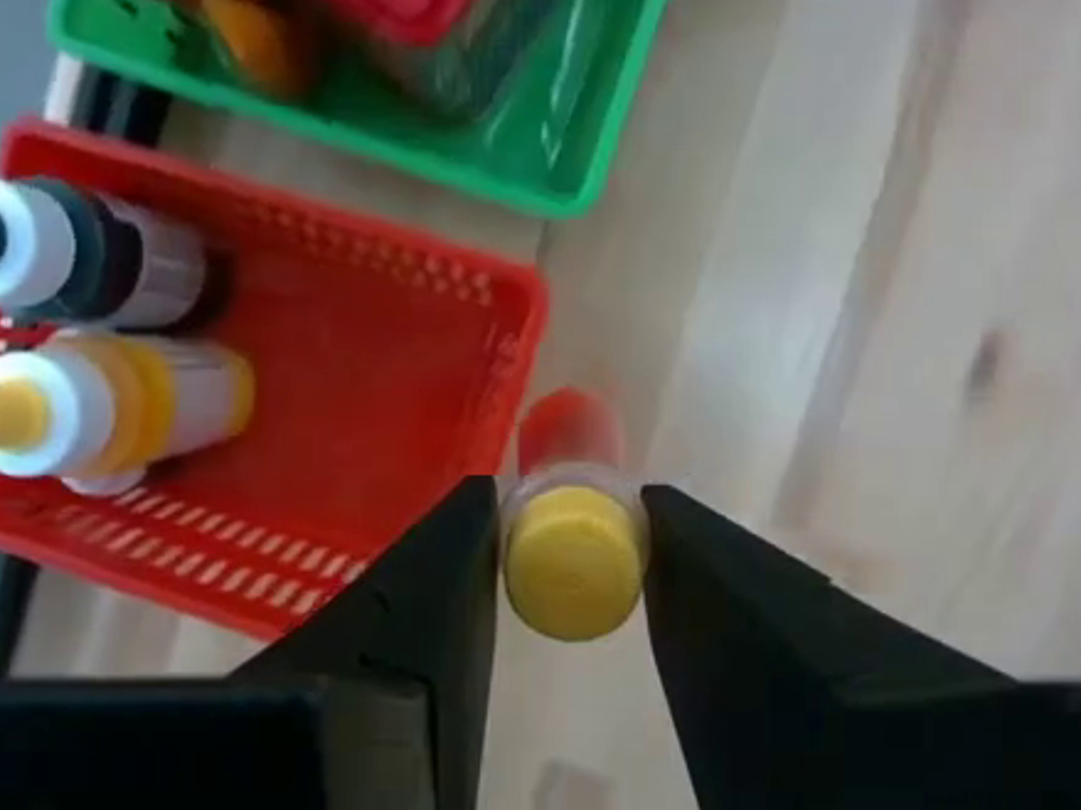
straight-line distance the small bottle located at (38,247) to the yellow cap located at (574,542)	0.143 m
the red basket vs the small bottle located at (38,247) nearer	the small bottle
